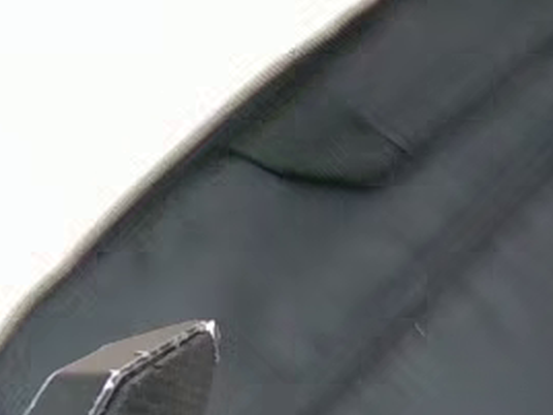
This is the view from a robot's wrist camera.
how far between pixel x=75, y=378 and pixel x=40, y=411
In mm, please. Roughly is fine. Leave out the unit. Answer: 5
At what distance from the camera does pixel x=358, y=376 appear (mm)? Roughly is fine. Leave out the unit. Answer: 232
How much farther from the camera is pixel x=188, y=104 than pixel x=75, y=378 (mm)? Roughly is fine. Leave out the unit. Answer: 230
